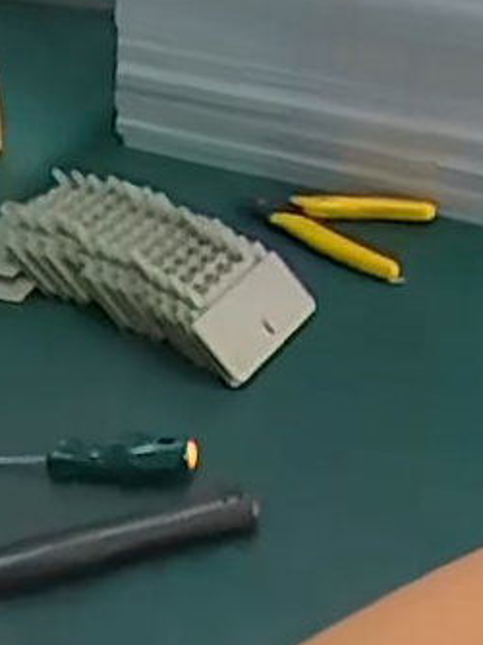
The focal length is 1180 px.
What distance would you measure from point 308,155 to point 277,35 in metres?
0.080

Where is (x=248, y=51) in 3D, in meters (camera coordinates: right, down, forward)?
(0.004, -0.165, 0.753)

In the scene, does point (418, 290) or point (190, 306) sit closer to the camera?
point (190, 306)

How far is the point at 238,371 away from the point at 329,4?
0.758ft

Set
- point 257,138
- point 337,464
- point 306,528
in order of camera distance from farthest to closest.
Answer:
point 257,138 → point 337,464 → point 306,528

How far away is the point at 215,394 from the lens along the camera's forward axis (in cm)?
60.7

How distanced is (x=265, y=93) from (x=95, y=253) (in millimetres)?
176

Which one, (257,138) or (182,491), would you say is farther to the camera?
(257,138)

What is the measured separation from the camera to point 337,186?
2.561 ft

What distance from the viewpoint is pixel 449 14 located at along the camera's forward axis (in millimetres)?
698

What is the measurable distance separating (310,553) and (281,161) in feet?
1.065

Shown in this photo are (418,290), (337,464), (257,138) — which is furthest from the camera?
(257,138)

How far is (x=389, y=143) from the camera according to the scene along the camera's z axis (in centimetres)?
75.5

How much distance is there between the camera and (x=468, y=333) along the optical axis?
2.188 ft

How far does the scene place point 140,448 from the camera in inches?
21.61

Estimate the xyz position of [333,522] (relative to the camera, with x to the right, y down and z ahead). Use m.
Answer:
(0.044, 0.096, 0.562)

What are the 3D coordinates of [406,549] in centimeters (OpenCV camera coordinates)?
(8.2, 11.3, 57.7)

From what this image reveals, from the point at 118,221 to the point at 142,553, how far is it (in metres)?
0.233

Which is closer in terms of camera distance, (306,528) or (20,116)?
(306,528)

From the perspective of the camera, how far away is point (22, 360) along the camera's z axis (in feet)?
2.089

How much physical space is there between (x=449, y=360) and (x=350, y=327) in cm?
5.9

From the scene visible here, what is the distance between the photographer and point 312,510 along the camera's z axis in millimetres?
558

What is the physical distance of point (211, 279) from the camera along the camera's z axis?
642mm
